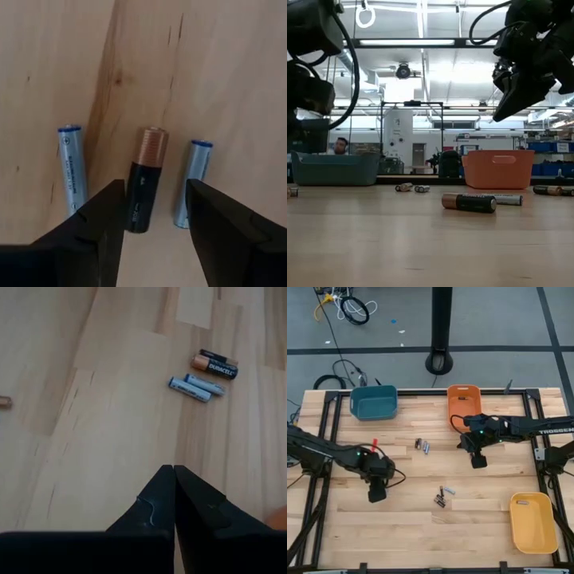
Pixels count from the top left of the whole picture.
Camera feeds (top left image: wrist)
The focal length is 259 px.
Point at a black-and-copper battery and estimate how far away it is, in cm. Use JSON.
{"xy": [144, 185], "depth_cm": 11.5}
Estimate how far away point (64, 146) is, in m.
0.112
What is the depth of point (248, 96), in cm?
12.5
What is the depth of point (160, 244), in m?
0.134
